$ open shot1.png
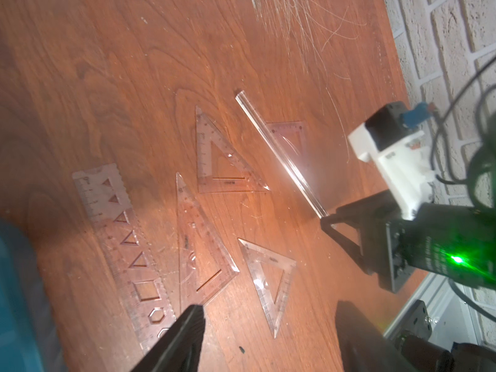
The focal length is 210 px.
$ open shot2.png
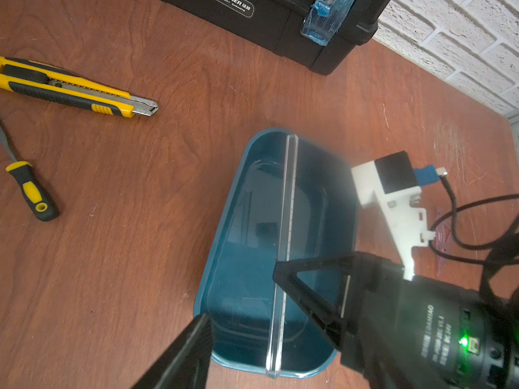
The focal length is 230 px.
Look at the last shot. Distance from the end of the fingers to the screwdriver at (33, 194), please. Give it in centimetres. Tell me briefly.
28.3 centimetres away.

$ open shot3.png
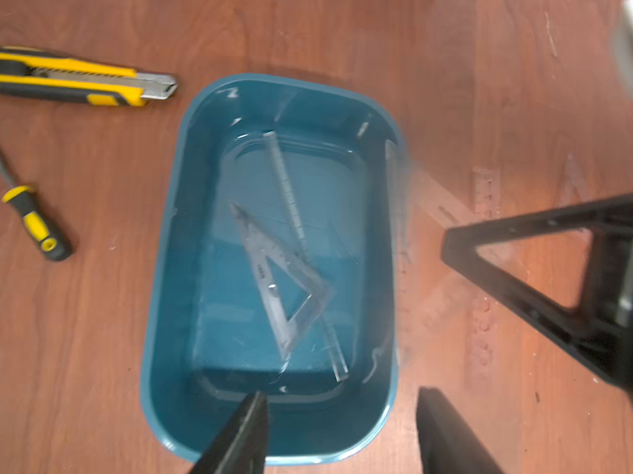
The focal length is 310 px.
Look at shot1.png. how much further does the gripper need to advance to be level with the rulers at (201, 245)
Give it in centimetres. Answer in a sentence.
That'd be 10.2 centimetres.

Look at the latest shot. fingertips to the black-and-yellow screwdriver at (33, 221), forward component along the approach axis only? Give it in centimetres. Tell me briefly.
Approximately 14.8 centimetres.

